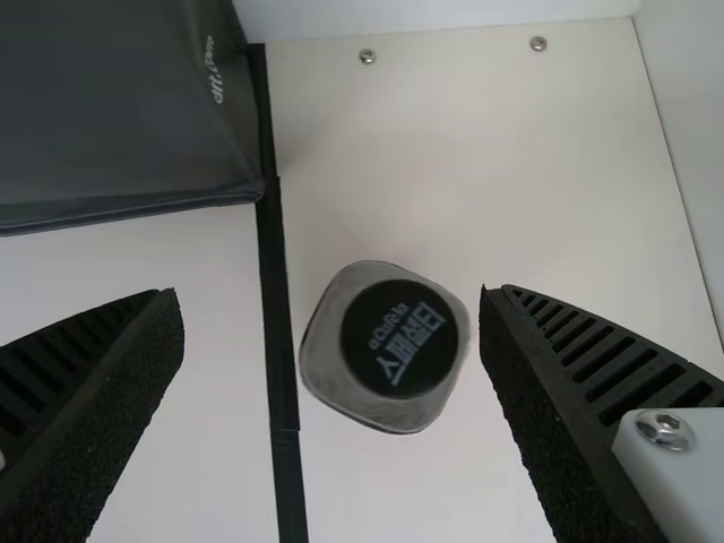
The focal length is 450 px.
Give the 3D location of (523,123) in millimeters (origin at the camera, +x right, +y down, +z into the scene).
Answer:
(124, -114, 342)

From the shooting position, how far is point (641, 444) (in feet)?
0.197

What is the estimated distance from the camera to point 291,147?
33.0cm

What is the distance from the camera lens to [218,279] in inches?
12.09

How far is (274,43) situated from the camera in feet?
1.141

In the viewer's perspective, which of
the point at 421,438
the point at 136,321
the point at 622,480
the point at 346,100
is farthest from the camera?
the point at 346,100

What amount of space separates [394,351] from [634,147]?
309 mm

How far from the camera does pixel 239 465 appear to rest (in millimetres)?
282

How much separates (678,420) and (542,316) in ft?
0.128

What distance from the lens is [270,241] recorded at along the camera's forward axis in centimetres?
31.4

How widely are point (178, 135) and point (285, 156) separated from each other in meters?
0.108

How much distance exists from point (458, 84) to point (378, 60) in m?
0.066

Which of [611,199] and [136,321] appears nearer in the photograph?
[136,321]

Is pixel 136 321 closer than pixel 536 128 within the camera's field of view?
Yes

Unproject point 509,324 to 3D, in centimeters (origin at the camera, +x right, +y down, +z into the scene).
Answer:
(3.2, 1.2, 9.8)

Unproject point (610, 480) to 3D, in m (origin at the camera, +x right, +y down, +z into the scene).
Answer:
(0.034, 0.028, 0.060)

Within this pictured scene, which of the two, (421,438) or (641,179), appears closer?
(421,438)

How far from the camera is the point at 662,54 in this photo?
1.113 ft

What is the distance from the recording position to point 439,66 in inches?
13.75

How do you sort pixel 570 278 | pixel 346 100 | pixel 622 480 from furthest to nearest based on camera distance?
pixel 346 100, pixel 570 278, pixel 622 480

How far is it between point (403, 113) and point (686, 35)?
208mm

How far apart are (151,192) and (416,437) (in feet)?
0.774

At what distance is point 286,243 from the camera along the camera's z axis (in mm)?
314
